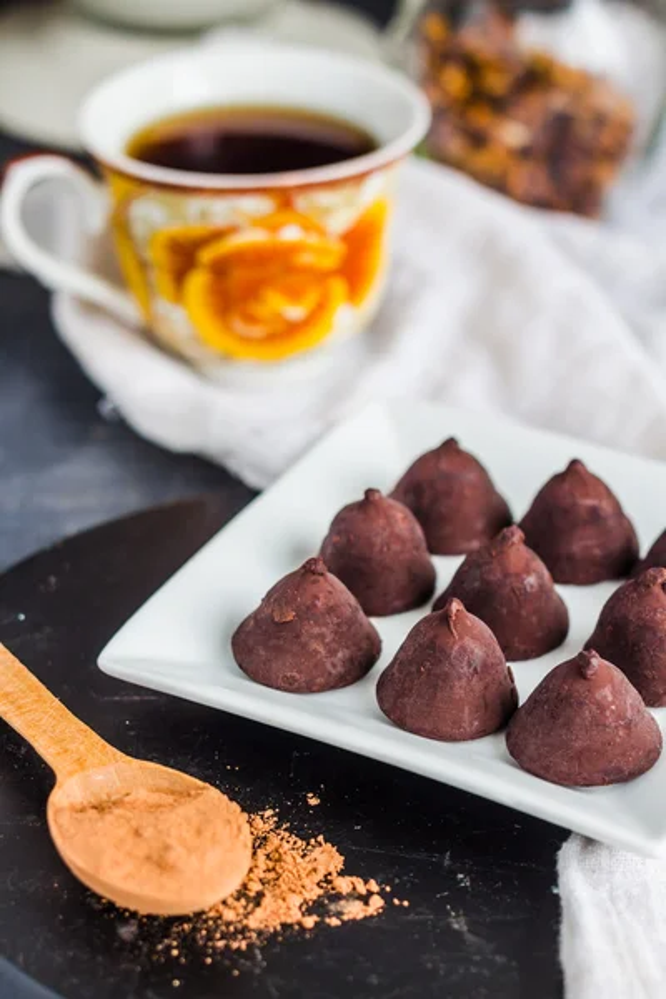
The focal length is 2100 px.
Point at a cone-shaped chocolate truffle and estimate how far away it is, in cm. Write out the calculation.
Pixel: (585, 726)
Endpoints: (510, 725), (658, 728)
Apparent span = √((658 - 510)² + (728 - 725)²) = 148 px
Actual span ≈ 3.1 cm
Distance from the camera = focal length · actual span / apparent span = 2100 · 3.1 / 148 = 44.0 cm
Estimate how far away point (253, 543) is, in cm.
52.0
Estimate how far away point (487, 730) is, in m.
0.452
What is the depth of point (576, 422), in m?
0.626
